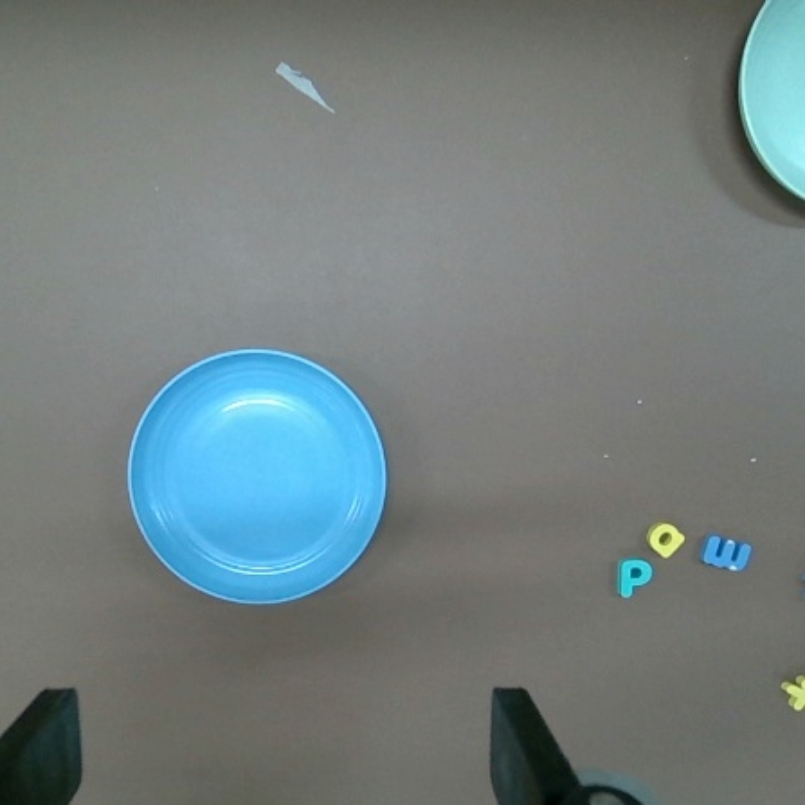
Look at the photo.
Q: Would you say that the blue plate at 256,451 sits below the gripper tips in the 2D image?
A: no
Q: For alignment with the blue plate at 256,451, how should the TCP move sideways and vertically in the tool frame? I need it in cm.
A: left: 4.9 cm; up: 1.9 cm
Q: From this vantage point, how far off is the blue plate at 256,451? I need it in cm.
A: 55.1 cm
